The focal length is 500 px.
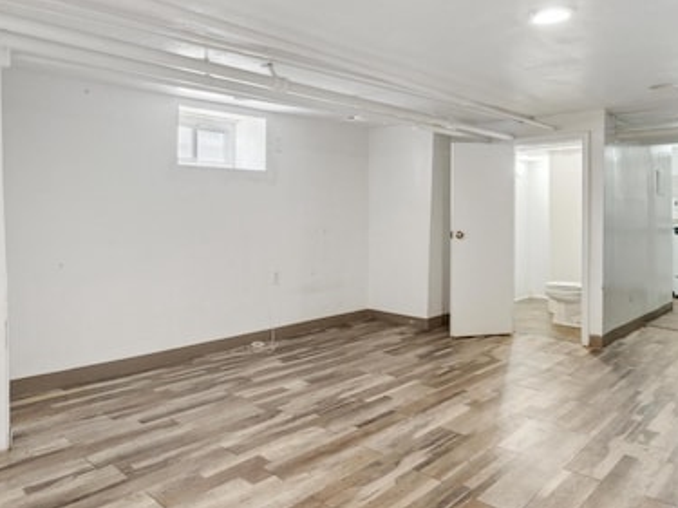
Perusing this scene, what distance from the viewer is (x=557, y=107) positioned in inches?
190

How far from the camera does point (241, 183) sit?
185 inches

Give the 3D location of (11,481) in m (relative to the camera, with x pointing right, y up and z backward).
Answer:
(-1.60, -1.10, -2.50)

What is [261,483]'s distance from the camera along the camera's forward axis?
8.24 feet

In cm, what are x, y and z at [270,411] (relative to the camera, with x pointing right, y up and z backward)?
(-46, -102, -337)

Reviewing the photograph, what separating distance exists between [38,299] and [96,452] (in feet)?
4.38

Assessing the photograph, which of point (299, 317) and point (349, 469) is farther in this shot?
point (299, 317)

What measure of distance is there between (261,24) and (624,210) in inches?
182

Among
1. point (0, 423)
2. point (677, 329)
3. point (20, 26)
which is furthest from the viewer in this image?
point (677, 329)

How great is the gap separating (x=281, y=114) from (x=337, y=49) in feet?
6.49

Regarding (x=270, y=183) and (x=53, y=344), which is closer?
(x=53, y=344)

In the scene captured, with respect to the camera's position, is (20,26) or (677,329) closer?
(20,26)

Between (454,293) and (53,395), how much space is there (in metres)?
3.77

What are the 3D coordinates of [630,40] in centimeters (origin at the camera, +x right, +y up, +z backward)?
(169, 125, -283)

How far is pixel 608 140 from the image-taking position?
496 centimetres

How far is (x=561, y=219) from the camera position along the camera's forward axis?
7406 millimetres

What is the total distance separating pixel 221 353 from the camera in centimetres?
462

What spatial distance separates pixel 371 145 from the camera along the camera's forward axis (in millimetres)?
5971

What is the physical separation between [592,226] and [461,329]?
166 cm

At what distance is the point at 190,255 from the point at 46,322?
123 centimetres

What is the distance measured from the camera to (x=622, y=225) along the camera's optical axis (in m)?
5.43

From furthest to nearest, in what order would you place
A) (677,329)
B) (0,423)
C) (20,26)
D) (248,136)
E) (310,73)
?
(677,329)
(248,136)
(310,73)
(0,423)
(20,26)

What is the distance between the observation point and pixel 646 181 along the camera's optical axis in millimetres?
6142
